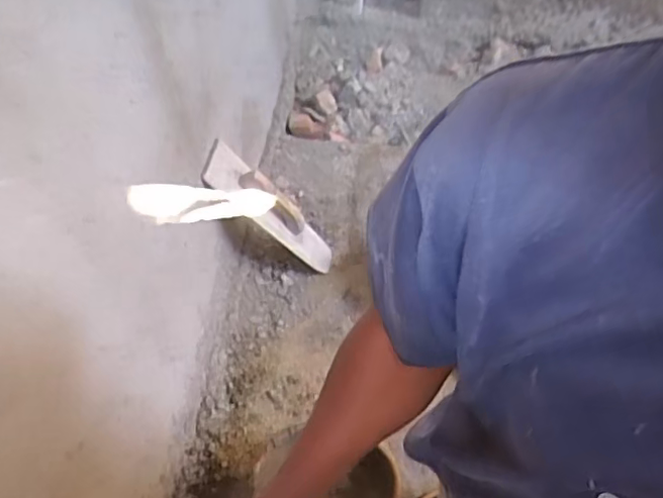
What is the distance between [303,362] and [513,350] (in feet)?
4.002

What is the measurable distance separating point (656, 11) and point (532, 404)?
1.873m

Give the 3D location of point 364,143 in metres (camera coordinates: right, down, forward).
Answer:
(0.100, -0.321, 1.845)

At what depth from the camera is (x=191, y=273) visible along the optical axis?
51.81 inches

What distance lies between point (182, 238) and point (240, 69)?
0.558 m

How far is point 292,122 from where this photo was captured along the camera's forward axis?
1.885 metres

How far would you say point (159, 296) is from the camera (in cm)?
117.1

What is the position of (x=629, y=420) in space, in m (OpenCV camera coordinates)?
(0.116, 0.067, 0.236)

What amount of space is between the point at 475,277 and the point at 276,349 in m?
1.249

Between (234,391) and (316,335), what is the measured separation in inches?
9.27

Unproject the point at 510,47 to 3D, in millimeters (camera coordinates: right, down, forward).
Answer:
(559, -627, 1885)

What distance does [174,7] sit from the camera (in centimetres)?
109.8

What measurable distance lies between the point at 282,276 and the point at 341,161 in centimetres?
44.4

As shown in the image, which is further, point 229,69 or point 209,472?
point 229,69

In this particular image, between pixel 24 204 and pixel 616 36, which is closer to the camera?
pixel 24 204

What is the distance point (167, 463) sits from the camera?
1254mm

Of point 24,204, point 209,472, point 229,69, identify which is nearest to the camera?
point 24,204

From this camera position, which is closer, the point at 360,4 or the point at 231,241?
the point at 231,241

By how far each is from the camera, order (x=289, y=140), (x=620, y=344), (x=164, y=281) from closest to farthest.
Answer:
1. (x=620, y=344)
2. (x=164, y=281)
3. (x=289, y=140)

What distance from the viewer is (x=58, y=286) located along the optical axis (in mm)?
830

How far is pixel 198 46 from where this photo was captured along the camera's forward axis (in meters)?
1.286

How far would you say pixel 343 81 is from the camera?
1951 mm

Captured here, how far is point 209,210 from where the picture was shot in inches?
54.27
